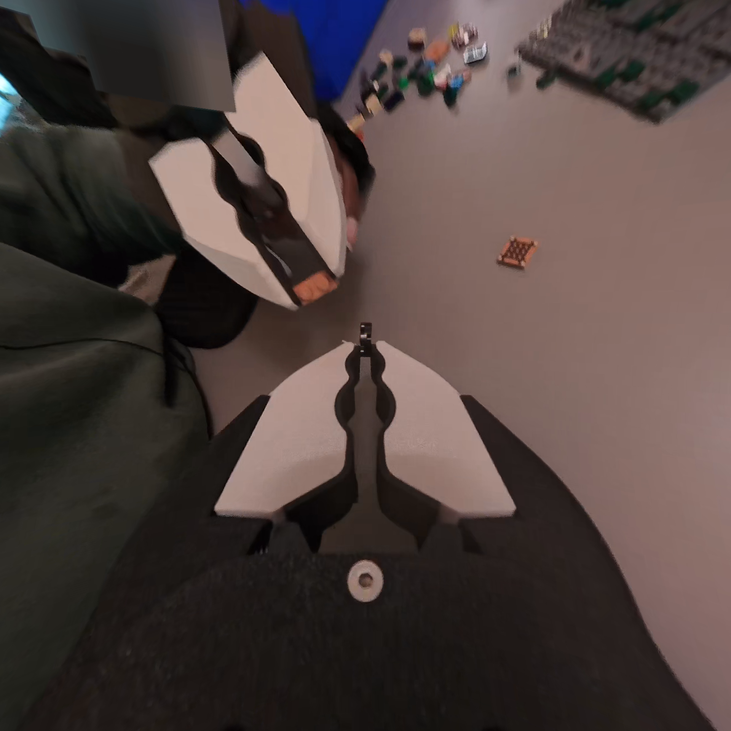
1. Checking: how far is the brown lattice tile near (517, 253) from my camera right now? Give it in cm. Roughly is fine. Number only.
17
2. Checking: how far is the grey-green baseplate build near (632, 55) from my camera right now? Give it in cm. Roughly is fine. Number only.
17
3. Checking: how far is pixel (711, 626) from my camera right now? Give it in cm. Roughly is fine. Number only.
10
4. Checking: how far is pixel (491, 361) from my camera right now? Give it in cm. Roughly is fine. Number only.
16
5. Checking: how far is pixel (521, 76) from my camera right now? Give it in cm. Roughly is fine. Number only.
21
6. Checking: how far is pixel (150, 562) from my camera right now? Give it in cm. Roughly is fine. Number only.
6
